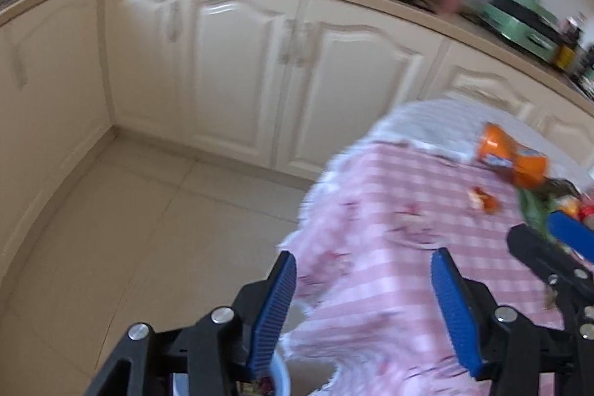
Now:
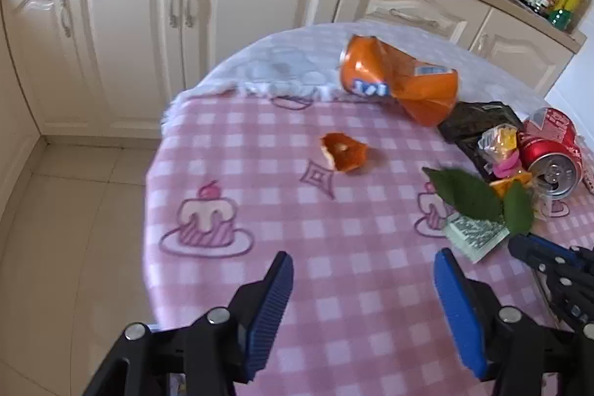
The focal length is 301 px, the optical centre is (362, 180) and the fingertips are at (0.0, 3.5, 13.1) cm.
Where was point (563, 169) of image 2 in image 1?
out of view
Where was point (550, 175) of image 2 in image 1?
out of view
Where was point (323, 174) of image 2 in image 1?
[474, 211]
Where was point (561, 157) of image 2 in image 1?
out of view
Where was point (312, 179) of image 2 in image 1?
[469, 214]
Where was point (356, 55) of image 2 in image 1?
[489, 137]
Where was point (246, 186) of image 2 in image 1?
[432, 211]
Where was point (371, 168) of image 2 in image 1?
[497, 212]
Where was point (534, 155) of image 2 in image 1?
[587, 217]
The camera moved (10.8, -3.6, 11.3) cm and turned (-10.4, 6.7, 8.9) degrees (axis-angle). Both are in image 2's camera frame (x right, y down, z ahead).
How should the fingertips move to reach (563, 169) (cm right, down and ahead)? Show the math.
Same point in image 1: out of view, so can't triangulate
Depth by eye ~ 23.6 cm
Right of the camera ~ 18.8 cm
Down from the camera ~ -1.1 cm
From the fingertips = (right, down, depth) - fingertips = (18.8, -1.1, 23.6) - (0.0, 3.5, 13.1) = (18.8, -4.6, 10.5) cm
Between the fingers? no
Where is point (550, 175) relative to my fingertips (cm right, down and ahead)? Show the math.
Same point in image 1: out of view, so can't triangulate
Depth by eye ~ 24.6 cm
Right of the camera ~ 17.9 cm
Down from the camera ~ -0.5 cm
From the fingertips = (right, down, depth) - fingertips = (17.9, -0.5, 24.6) - (0.0, 3.5, 13.1) = (17.9, -4.0, 11.5) cm
Between the fingers? no
